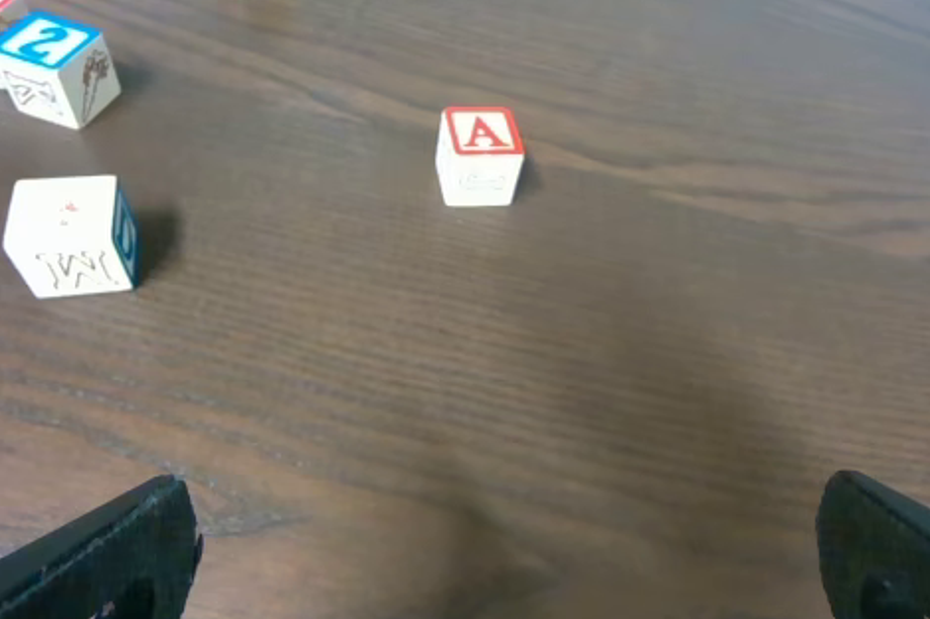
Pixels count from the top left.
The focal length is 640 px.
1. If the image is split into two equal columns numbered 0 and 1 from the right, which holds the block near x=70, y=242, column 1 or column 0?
column 1
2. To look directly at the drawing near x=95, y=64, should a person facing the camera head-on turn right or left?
right
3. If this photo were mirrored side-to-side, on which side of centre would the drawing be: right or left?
right
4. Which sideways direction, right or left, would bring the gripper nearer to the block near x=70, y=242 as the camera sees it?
left
